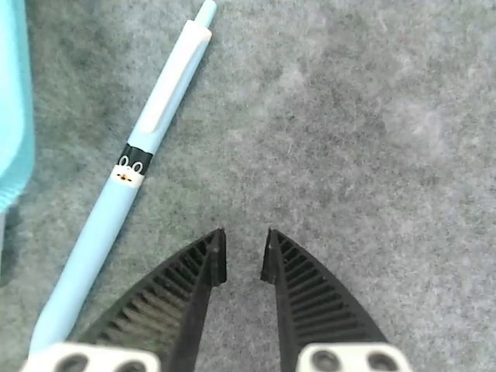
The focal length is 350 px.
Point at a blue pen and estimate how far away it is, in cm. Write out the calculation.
Pixel: (59, 314)
Endpoints: (112, 172), (139, 185)
Apparent span = sqrt((139 - 112)**2 + (185 - 172)**2) = 30 px
Physical span ~ 1.0 cm
Distance = focal length * physical span / apparent span = 350 * 1.0 / 30 = 11.7 cm
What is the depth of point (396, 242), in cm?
14.5
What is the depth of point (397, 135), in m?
0.15
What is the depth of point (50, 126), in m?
0.13
